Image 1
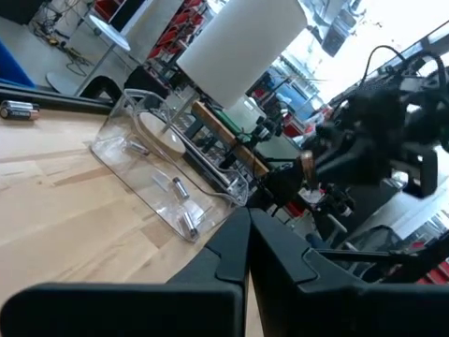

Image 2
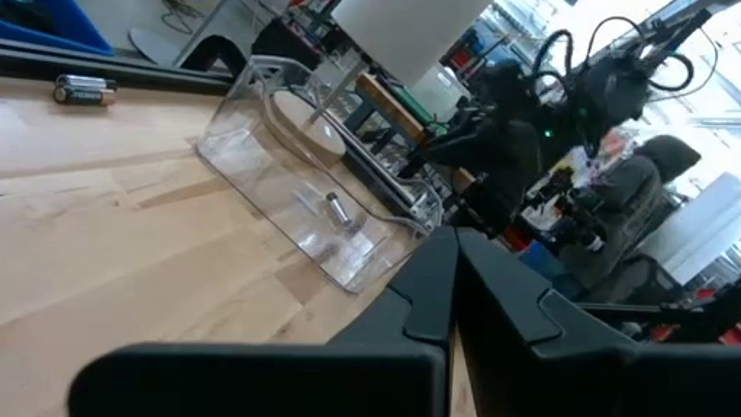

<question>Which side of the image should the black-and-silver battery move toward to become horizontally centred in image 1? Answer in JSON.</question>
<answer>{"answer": "right"}</answer>
